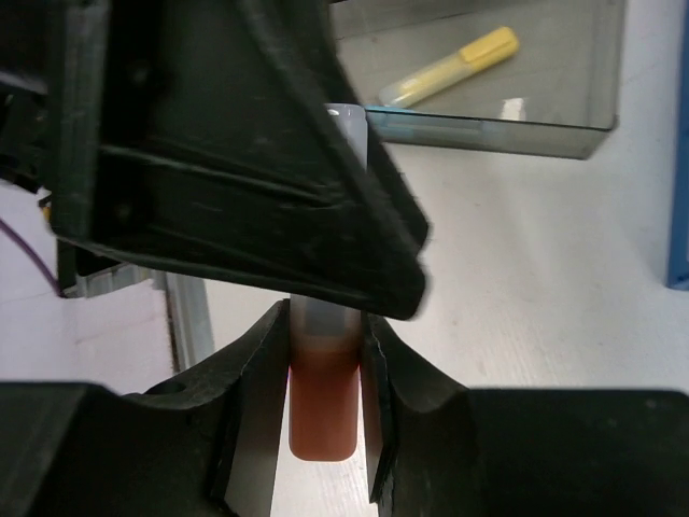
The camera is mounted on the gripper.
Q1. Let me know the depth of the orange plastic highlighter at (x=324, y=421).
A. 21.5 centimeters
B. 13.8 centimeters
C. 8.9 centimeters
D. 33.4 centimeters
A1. B

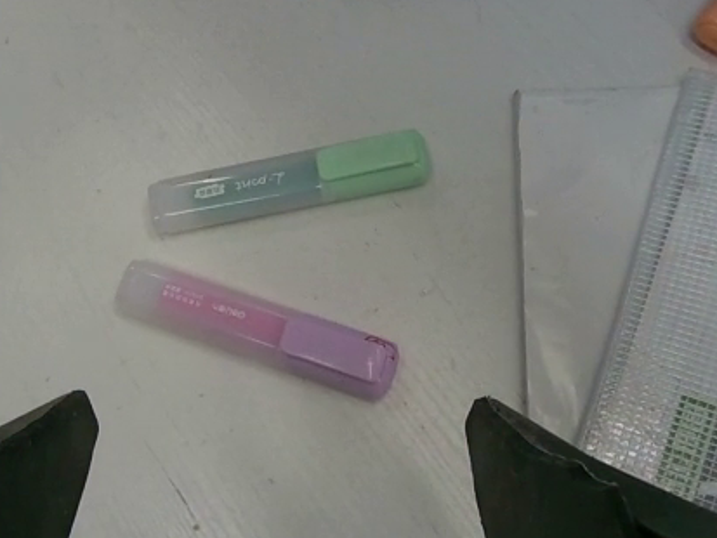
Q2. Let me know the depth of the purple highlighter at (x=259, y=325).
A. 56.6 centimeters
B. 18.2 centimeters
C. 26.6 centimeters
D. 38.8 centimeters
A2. C

